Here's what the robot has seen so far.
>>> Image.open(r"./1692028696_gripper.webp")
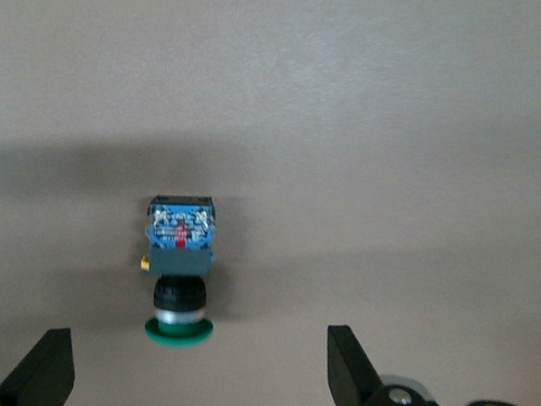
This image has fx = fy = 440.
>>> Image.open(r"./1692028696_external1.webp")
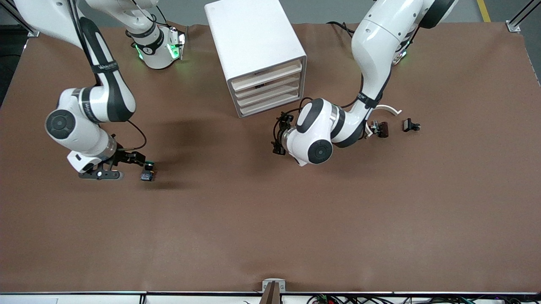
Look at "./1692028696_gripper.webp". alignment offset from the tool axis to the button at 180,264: 13 mm left; 8 mm up
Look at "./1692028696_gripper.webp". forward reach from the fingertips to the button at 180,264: 59 mm
